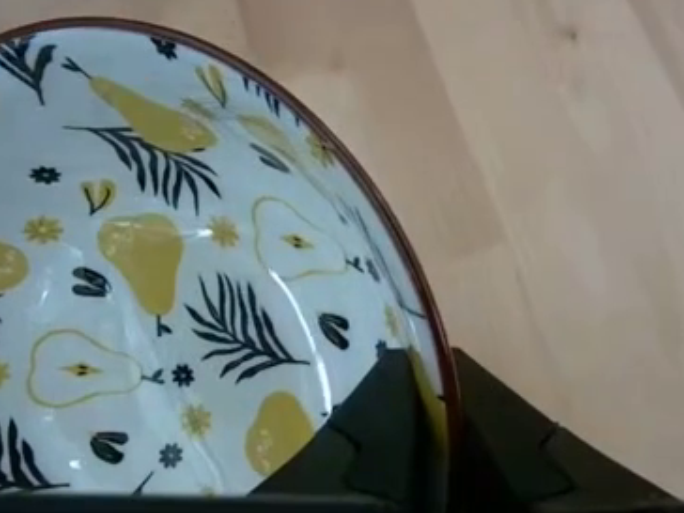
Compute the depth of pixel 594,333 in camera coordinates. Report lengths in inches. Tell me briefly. In camera coordinates, pixel 594,333 has a depth of 10.2 in.
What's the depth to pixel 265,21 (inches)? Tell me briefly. The camera's distance to pixel 265,21 comes out to 14.0 in.
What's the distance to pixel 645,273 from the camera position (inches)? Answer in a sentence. From the viewpoint of this photo, pixel 645,273 is 10.2 in away.
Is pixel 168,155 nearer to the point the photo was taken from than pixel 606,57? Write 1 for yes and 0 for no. 1
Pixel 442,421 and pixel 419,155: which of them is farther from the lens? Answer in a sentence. Depth comparison of pixel 442,421 and pixel 419,155: the farther is pixel 419,155.
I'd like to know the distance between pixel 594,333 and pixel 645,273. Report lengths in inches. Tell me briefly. The Euclidean distance from pixel 594,333 to pixel 645,273 measures 1.4 in.
